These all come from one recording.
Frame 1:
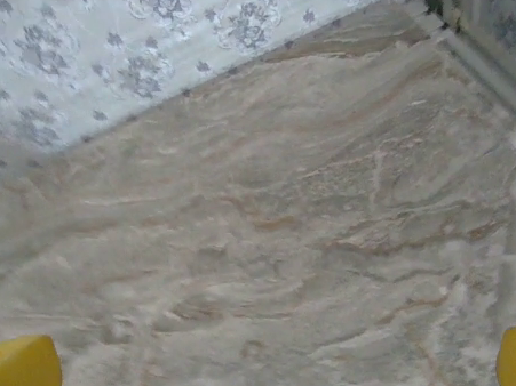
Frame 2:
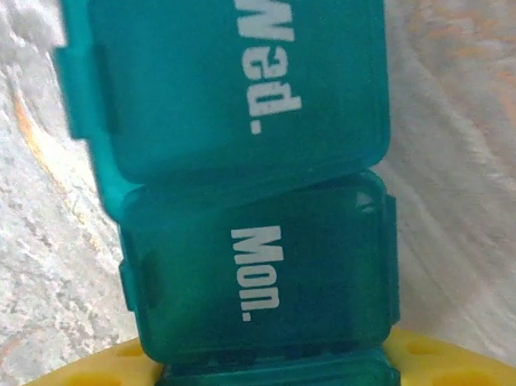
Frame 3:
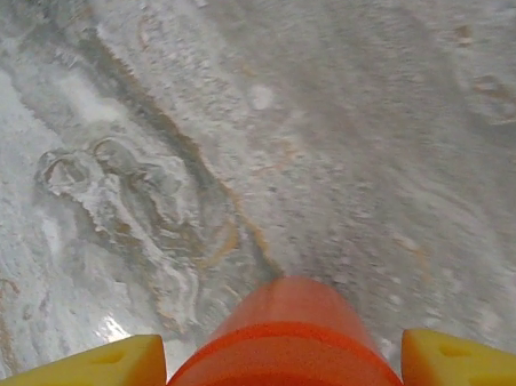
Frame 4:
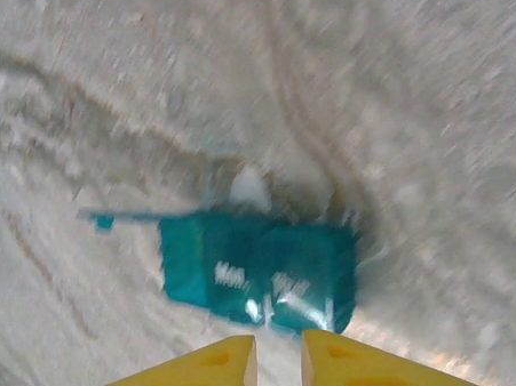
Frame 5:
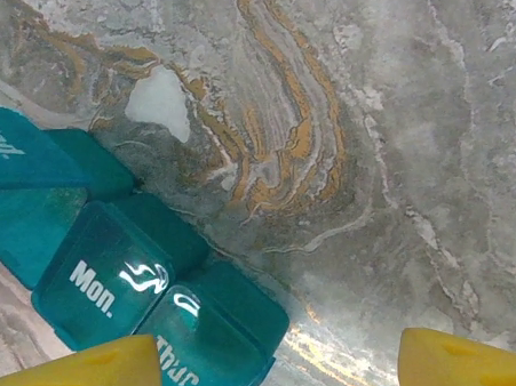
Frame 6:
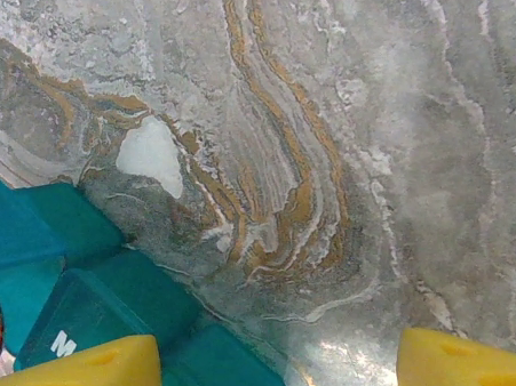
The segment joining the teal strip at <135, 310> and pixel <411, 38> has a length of 8.2 centimetres.
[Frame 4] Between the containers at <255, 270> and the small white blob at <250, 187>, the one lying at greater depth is the small white blob.
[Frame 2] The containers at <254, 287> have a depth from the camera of 6.6 centimetres.
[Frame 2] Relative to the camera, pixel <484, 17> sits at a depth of 7.8 centimetres.
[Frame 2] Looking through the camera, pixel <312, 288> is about 6.6 centimetres away.
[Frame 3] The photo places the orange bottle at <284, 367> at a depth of 6.4 centimetres.
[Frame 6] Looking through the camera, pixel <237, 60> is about 10.1 centimetres away.
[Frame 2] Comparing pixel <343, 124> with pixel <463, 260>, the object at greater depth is pixel <463, 260>.
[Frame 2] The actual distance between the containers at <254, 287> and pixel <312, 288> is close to 0.8 centimetres.
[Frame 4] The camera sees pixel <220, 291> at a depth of 18.0 centimetres.
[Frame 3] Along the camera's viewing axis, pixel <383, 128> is 17.9 centimetres out.
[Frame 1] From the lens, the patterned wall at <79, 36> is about 39.1 centimetres away.
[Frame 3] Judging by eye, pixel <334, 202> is 18.3 centimetres from the camera.
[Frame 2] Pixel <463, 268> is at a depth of 8.8 centimetres.
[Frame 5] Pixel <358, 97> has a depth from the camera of 10.4 centimetres.
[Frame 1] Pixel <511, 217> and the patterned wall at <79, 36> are 36.9 centimetres apart.
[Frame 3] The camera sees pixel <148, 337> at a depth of 8.8 centimetres.
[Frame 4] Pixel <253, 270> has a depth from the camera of 16.8 centimetres.
